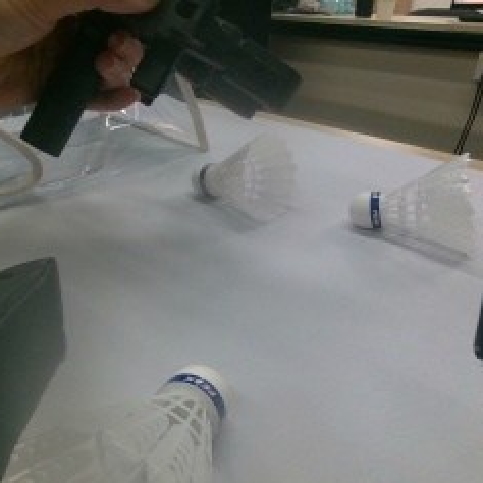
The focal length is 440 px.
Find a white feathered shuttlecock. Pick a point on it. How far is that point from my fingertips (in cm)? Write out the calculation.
Where the fingertips would meet: pixel (264, 269), depth: about 11.2 cm
White feathered shuttlecock: pixel (422, 212), depth: about 27.8 cm
Ahead = object depth - fingertip depth = 27.8 - 11.2 = 16.6 cm
Right of the fingertips: about 11.2 cm
Down from the fingertips: about -2.6 cm
Distance = sqrt(ahead^2 + right^2 + down^2) = sqrt(16.6^2 + 11.2^2 + (-2.6)^2) = 20.2 cm
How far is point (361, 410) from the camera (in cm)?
17.8
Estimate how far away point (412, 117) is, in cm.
150.7
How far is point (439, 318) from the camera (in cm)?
22.8
